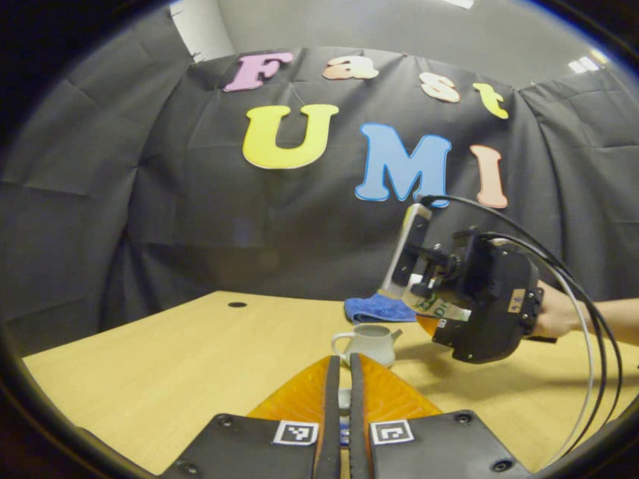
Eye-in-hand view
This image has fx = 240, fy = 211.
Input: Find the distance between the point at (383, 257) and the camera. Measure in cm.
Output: About 81.6 cm
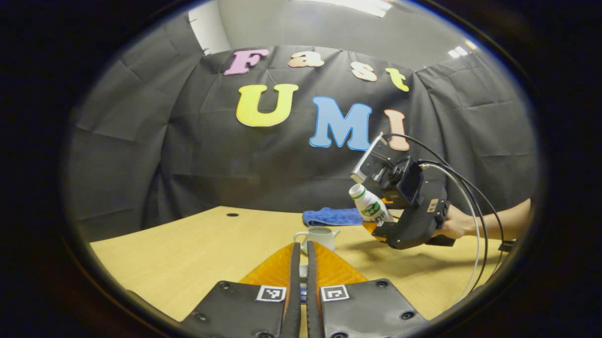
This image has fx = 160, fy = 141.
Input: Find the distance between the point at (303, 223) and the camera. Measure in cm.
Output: About 64.6 cm
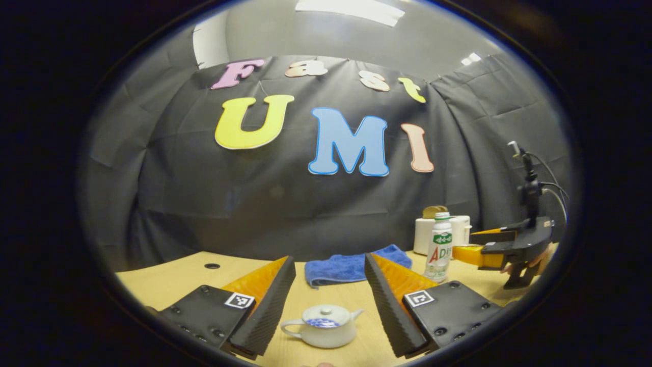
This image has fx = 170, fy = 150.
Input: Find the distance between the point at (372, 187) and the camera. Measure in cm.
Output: About 67.6 cm
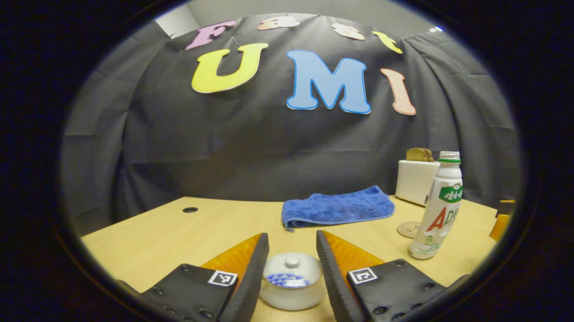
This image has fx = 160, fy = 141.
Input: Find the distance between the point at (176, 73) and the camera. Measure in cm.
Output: About 55.4 cm
